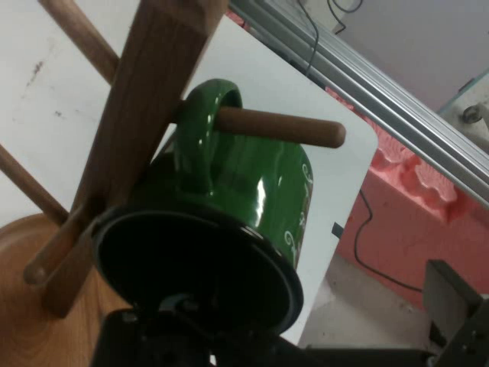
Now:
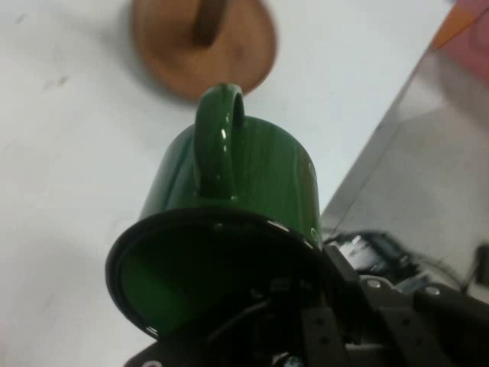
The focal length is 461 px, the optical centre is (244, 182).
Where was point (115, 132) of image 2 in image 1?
out of view
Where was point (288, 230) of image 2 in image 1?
moved
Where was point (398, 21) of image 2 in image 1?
hidden
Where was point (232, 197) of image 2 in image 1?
moved
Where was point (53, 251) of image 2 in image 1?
out of view
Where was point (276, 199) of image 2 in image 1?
moved
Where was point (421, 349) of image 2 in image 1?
on the gripper
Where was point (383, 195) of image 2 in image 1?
out of view
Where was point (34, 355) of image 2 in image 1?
out of view
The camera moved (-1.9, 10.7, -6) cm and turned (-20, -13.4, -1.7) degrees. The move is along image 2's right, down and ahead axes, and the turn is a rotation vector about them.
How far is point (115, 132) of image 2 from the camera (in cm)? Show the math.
Same point in image 1: out of view, so can't triangulate
Depth by eye ≈ 43.1 cm
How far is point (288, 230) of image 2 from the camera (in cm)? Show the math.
Same point in image 1: it moved, so can't triangulate
Depth by eye ≈ 14.0 cm
